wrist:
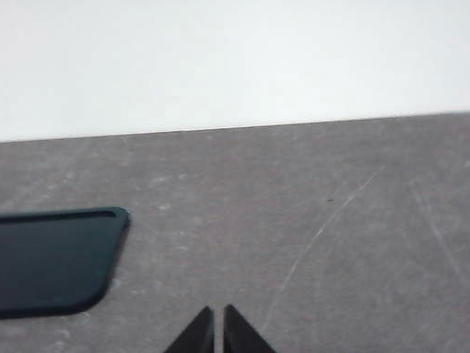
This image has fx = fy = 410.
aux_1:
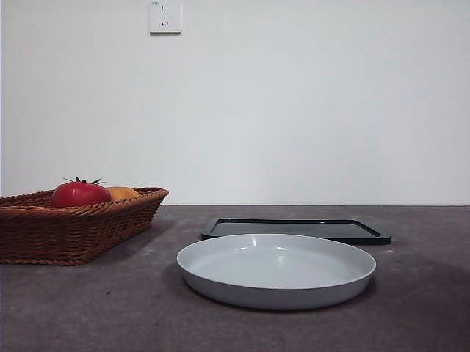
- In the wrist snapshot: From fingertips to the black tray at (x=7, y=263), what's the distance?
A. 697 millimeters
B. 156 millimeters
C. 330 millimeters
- C
